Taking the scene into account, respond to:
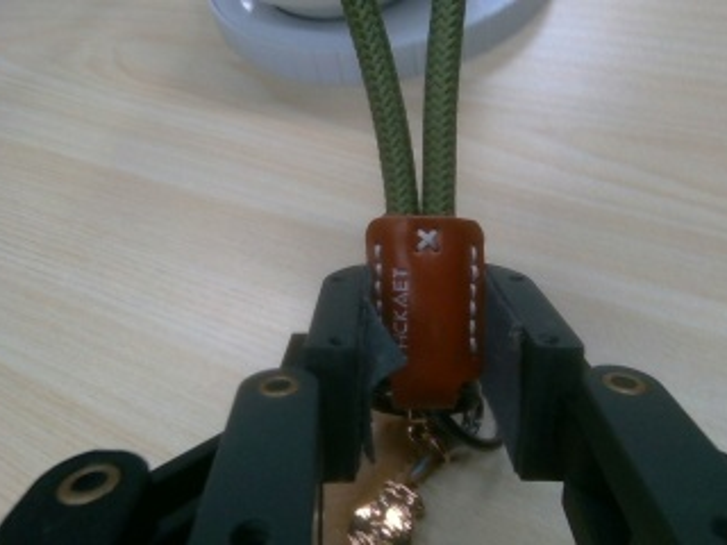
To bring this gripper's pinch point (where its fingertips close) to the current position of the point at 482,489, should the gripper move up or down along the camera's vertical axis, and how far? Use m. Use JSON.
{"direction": "down", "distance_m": 0.046}

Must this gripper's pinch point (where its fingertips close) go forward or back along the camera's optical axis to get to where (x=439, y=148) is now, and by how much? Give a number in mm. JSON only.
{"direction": "back", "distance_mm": 31}

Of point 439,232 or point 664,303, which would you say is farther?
point 664,303

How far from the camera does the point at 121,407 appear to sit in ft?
0.481

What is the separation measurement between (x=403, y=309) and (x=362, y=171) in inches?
4.25

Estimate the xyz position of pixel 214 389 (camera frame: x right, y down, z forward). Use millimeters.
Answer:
(-43, 34, 145)

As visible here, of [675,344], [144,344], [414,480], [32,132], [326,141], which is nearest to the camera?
[414,480]

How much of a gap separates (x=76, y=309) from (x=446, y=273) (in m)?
0.141

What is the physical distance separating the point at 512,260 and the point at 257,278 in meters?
0.082

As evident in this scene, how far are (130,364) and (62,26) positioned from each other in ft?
0.705

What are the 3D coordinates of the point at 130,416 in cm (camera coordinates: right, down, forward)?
(-6.7, 4.2, 14.4)

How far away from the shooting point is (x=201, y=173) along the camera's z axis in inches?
7.60

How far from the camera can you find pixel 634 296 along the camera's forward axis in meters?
0.139

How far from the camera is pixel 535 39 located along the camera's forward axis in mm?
205

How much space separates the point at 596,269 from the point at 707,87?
94 millimetres

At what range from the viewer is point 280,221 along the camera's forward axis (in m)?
0.174

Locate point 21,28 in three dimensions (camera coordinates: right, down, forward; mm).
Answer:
(-185, -133, 272)

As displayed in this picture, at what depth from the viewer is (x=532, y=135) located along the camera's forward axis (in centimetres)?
17.7

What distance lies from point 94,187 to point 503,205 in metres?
0.157

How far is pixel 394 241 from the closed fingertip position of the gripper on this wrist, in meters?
0.034

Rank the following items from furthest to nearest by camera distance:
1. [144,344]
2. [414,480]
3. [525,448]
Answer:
[144,344] > [414,480] > [525,448]

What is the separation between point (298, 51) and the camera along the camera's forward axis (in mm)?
202

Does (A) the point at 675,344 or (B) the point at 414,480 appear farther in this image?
(A) the point at 675,344

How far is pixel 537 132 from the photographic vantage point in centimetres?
17.7

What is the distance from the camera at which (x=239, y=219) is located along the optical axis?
178 millimetres

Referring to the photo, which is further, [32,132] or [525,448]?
[32,132]

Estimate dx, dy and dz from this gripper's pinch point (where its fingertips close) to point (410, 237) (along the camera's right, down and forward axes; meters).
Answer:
(-0.005, -0.012, -0.032)
